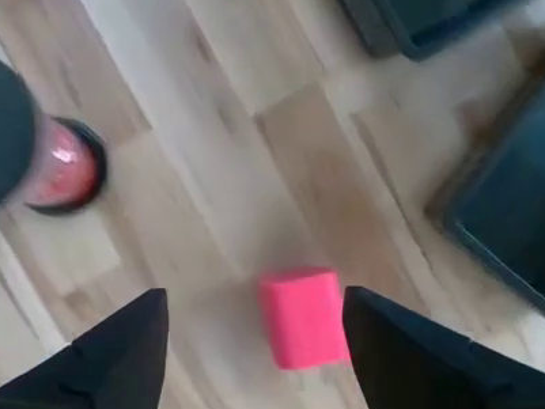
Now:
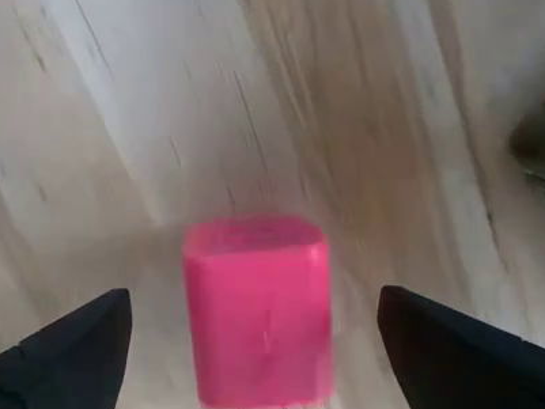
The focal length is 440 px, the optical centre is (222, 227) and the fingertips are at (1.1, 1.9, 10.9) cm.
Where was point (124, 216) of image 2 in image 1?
[220, 275]
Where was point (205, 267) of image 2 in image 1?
[278, 288]
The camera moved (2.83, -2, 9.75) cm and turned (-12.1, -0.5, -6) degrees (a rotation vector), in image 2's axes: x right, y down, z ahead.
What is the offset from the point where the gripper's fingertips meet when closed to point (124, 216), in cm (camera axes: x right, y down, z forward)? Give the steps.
Same point in image 1: (220, 275)
Lens distortion: small
Without the rotation = (220, 275) rotated by (12.1, 0.5, 6) degrees = (224, 182)
Disparity in x = 224 - 124 = 100 px
Pixels from centre = 224 - 222 = 2 px
Depth = (focal length * move right - pixels from centre * move ahead) / disparity = (440 * 2.83 - 2 * 9.75) / 100 = (1245.2 - 19.5) / 100 = 1225.7 / 100 = 12.3 cm
Right of the camera = (x - centre x) * depth / focal length = (124 - 222) * 12.3 / 440 = -2.7 cm
Down from the camera = (y - centre y) * depth / focal length = (216 - 227) * 12.3 / 440 = -0.3 cm
From the fingertips = (right, down, depth) - fingertips = (-2.7, -0.3, 12.3) - (1.1, 1.9, 10.9) = (-3.8, -2.2, 1.4) cm
If I closed now, would that point be between the fingertips? no
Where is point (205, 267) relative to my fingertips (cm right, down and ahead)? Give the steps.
Same point in image 1: (278, 288)
Lens distortion: small
Without the rotation = (278, 288) rotated by (12.1, 0.5, 6) degrees = (280, 201)
Disparity in x = 280 - 205 = 75 px
Pixels from centre = 280 - 222 = 58 px
Depth = (focal length * move right - pixels from centre * move ahead) / disparity = (440 * 2.83 - 58 * 9.75) / 75 = (1245.2 - 565.5) / 75 = 679.7 / 75 = 9.1 cm
Right of the camera = (x - centre x) * depth / focal length = (205 - 222) * 9.1 / 440 = -0.4 cm
Down from the camera = (y - centre y) * depth / focal length = (267 - 227) * 9.1 / 440 = 0.8 cm
From the fingertips = (right, down, depth) - fingertips = (-0.4, 0.8, 9.1) - (1.1, 1.9, 10.9) = (-1.5, -1.1, -1.8) cm
If I closed now, would that point be between the fingertips? maybe
